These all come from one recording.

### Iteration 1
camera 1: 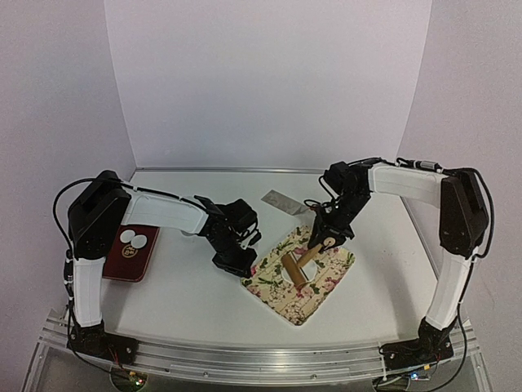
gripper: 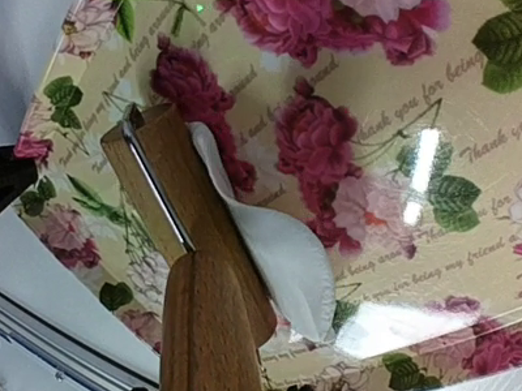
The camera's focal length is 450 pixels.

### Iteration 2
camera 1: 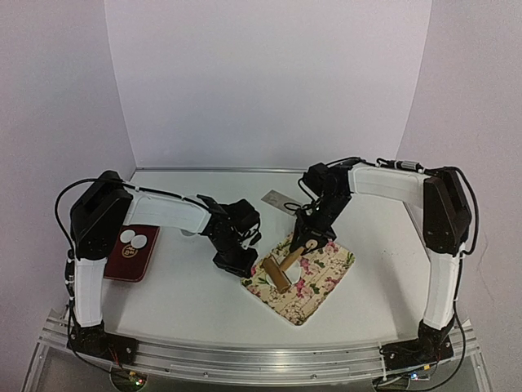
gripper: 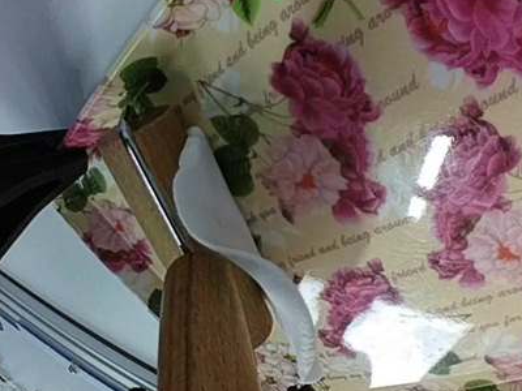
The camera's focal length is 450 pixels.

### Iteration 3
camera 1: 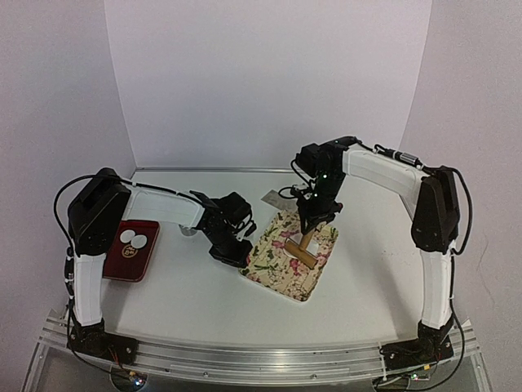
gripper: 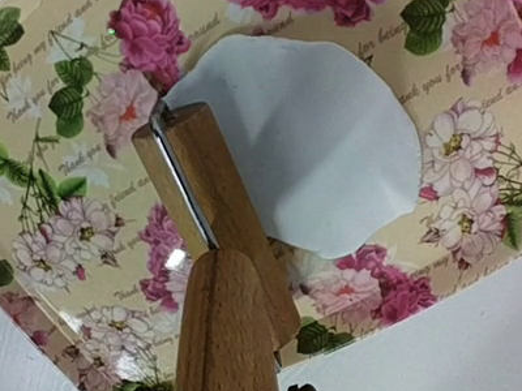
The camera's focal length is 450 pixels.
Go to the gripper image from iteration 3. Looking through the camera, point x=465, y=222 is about 18.5 centimetres away.
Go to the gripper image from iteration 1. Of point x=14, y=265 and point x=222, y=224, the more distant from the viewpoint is point x=14, y=265.
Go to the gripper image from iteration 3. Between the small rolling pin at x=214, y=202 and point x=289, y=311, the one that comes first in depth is the small rolling pin at x=214, y=202.
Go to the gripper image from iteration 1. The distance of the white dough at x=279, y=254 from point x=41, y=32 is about 13.2 centimetres.
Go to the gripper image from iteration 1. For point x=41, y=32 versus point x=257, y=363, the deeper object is point x=41, y=32.
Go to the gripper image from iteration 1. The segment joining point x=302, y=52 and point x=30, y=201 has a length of 18.9 centimetres.
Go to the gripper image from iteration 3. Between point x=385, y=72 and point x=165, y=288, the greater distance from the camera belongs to point x=165, y=288.
